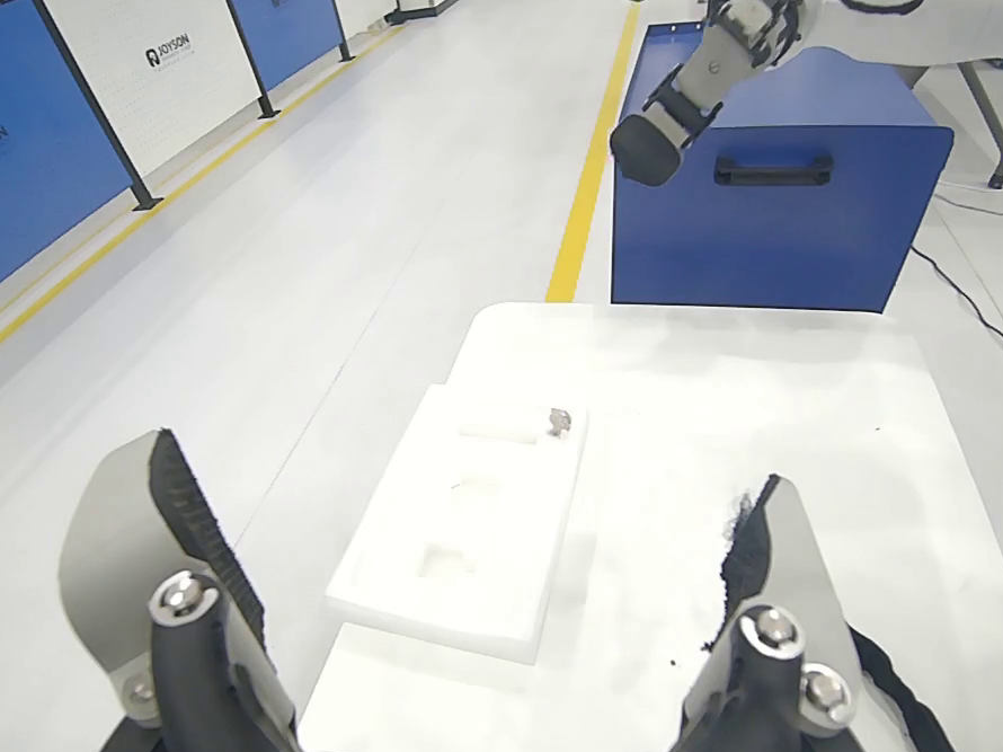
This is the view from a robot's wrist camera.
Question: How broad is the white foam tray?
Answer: Looks like 0.201 metres.

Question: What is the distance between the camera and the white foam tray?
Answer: It's roughly 0.524 metres from the lens.

